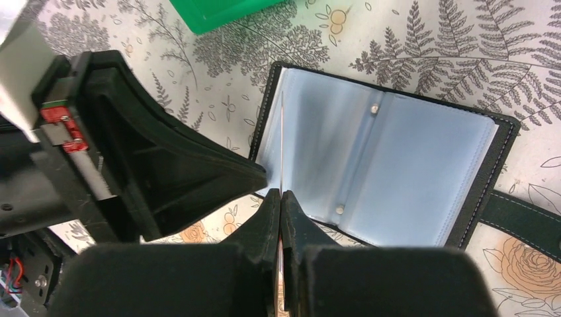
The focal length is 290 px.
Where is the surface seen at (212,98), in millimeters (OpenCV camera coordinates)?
(-60, -53, 242)

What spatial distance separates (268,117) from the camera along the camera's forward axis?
0.716ft

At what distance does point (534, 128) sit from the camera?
0.160 m

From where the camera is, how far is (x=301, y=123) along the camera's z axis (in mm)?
204

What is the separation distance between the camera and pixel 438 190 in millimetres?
177

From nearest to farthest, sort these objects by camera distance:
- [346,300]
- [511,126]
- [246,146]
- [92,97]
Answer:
[346,300]
[92,97]
[511,126]
[246,146]

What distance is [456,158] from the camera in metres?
0.172

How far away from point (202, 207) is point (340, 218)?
0.094 m

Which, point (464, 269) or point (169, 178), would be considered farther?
point (169, 178)

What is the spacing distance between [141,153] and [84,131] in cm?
3.5

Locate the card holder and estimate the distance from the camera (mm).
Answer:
(410,159), 178 mm

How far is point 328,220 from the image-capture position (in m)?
0.203

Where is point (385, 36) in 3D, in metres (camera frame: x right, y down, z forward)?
(0.067, -0.082, 0.187)

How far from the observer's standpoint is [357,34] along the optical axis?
0.633ft

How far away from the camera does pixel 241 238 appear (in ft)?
0.278

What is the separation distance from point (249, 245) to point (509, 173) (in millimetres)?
167

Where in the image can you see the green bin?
(225, 12)

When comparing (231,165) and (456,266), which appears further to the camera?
(231,165)

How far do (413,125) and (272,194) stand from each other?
0.102m
